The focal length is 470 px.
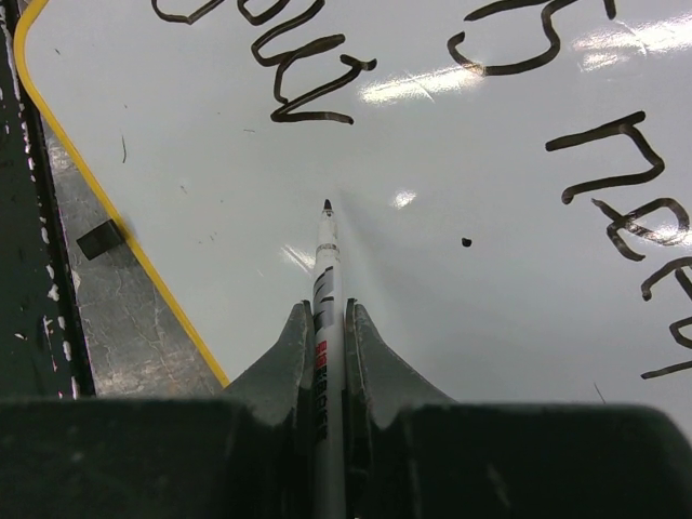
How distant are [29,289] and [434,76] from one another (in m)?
0.24

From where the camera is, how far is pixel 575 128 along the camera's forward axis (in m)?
0.16

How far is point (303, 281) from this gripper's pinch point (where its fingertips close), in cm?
7.3

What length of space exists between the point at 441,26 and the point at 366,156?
0.05 meters

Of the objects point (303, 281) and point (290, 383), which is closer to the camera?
point (290, 383)

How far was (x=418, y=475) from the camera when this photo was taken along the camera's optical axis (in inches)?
1.23

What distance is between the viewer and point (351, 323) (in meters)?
0.12

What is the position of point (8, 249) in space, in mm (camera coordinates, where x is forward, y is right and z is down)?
(256, -188, -6)

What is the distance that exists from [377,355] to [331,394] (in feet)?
0.05

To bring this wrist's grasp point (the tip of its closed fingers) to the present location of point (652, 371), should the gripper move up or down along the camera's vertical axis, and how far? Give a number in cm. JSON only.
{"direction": "down", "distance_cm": 2.6}

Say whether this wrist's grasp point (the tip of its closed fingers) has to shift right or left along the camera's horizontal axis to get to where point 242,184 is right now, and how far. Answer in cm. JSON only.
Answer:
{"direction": "left", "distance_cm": 4.4}

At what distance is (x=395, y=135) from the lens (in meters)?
0.18

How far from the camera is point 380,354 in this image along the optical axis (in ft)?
0.32

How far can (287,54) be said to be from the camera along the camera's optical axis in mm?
189

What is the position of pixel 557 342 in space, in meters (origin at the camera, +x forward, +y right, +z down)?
(0.188, 0.085, 0.033)

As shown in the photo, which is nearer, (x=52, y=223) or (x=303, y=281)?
(x=303, y=281)

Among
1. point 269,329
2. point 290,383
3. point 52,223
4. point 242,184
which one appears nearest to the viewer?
point 290,383

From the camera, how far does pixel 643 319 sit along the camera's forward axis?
175 millimetres

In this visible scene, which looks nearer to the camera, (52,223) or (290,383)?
(290,383)

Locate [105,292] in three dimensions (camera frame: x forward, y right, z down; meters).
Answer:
(0.267, -0.139, 0.019)

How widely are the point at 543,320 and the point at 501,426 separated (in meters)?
0.17

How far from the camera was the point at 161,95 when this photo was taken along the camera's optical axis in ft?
0.70

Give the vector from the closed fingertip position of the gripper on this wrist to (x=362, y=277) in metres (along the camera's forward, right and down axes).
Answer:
(0.060, 0.011, -0.009)

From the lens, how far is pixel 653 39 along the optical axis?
14.8cm

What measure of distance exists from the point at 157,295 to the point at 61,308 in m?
0.05

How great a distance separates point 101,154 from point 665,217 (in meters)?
0.25

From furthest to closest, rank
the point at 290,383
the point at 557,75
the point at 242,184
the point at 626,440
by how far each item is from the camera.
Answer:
1. the point at 242,184
2. the point at 557,75
3. the point at 290,383
4. the point at 626,440
